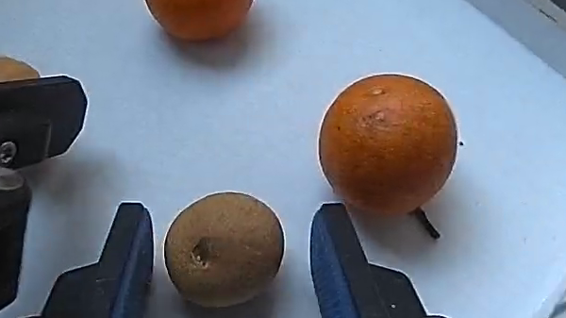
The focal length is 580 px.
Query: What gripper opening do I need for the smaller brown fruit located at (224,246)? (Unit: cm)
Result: 2.4 centimeters.
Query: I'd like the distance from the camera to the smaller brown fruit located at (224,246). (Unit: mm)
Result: 111 millimeters.
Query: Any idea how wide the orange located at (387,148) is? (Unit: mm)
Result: 31 millimeters.
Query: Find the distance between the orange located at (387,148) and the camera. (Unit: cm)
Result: 11.8 centimeters.
